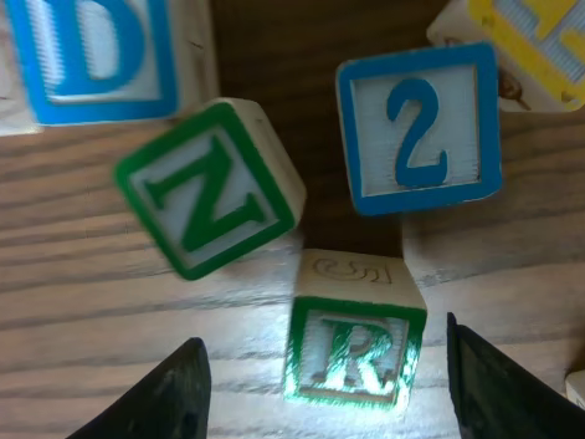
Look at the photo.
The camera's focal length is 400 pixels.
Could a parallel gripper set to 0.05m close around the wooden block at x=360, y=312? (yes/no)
yes
